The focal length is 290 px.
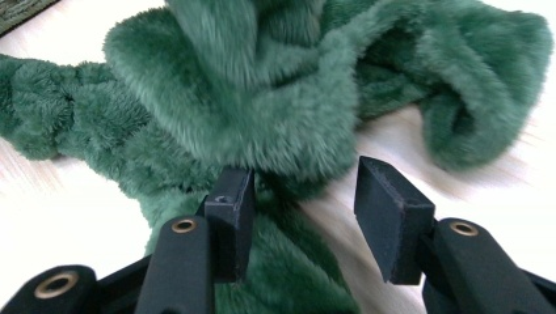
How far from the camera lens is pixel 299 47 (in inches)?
3.62

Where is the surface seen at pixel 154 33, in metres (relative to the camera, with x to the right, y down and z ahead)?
(-0.042, -0.042, 0.097)

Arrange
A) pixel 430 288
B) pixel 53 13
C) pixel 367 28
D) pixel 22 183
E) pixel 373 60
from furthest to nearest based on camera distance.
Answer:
1. pixel 53 13
2. pixel 22 183
3. pixel 373 60
4. pixel 367 28
5. pixel 430 288

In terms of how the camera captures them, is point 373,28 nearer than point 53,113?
Yes

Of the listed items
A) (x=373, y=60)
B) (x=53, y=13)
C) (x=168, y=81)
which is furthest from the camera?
(x=53, y=13)

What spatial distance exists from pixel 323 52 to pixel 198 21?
42mm

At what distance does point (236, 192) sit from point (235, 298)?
2.9 cm

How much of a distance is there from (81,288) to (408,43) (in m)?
0.136

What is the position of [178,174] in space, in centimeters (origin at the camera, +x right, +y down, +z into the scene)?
(-3.6, 0.6, 10.3)

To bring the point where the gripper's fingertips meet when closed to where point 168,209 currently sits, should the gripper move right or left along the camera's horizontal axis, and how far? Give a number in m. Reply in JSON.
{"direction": "left", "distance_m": 0.045}

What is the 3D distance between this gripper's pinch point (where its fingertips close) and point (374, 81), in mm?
62

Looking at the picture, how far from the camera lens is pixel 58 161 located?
0.595 feet

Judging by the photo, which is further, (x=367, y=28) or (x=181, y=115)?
(x=367, y=28)

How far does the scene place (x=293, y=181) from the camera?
0.097 metres

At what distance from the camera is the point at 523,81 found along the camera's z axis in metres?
0.097

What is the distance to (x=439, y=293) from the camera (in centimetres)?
6.0

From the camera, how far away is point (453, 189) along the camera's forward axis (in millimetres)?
120

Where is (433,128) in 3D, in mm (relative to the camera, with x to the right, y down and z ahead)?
(65, -12, 119)

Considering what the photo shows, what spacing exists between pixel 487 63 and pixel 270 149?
0.086 metres

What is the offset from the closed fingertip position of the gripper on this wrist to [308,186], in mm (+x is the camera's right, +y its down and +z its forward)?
(2, 4, -13)

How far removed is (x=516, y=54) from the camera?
3.96 inches

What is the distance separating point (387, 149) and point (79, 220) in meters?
0.166

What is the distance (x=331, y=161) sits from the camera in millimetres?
86

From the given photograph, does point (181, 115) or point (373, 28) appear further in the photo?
point (373, 28)

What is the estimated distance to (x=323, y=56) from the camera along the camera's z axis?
0.092 m

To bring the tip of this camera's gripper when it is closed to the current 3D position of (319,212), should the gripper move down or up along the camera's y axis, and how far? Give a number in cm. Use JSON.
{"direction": "down", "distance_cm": 1.9}

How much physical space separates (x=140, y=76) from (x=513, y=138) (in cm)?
12.3
